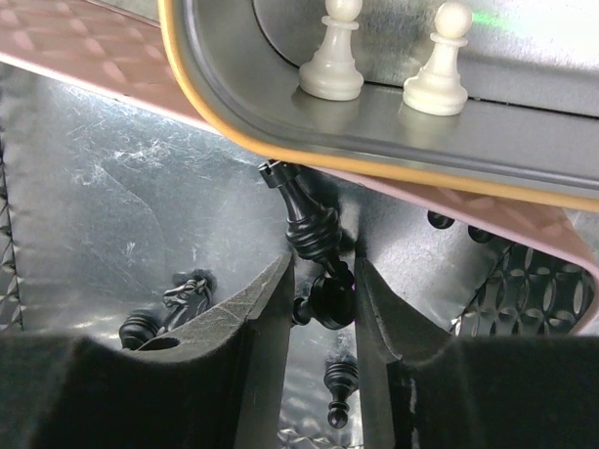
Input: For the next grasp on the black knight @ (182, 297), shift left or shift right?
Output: Left
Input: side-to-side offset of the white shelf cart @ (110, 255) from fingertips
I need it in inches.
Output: I'd need a view that shows the white shelf cart, and this one doesn't.
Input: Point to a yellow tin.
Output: (209, 107)
